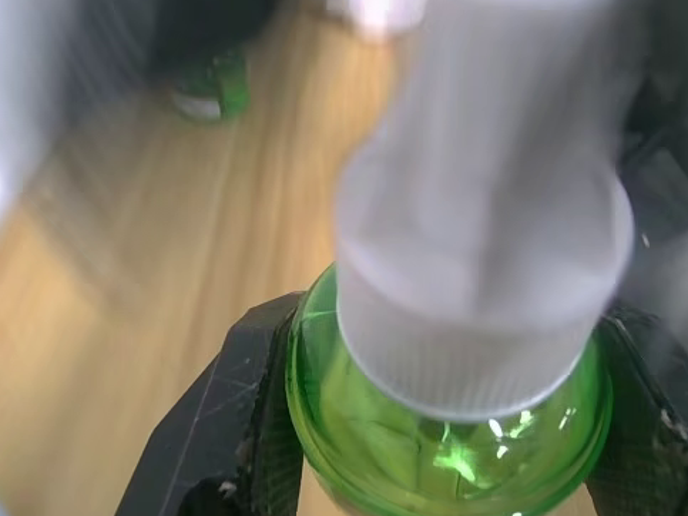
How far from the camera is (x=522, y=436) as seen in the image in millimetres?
66

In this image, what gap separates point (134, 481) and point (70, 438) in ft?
0.531

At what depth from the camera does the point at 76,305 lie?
23.9 centimetres

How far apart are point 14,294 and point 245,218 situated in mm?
101

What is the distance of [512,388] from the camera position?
6.1 centimetres

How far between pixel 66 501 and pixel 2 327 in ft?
0.265

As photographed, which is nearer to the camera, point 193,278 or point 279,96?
point 193,278

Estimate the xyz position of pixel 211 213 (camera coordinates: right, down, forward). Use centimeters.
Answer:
(-6.4, -2.2, 27.7)

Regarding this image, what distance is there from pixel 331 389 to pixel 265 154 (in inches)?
10.00

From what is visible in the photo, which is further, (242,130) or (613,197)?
(242,130)

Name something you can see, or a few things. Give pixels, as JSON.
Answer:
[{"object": "new bottle", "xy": [452, 439]}]

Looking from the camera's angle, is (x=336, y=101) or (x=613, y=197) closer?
(x=613, y=197)

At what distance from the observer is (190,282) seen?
0.247m

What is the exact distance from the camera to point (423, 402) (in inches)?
2.46

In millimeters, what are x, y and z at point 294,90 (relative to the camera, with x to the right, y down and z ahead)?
(-31, -103, 351)

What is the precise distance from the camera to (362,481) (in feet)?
0.224

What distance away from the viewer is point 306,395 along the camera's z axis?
0.071 meters

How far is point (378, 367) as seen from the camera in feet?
0.208
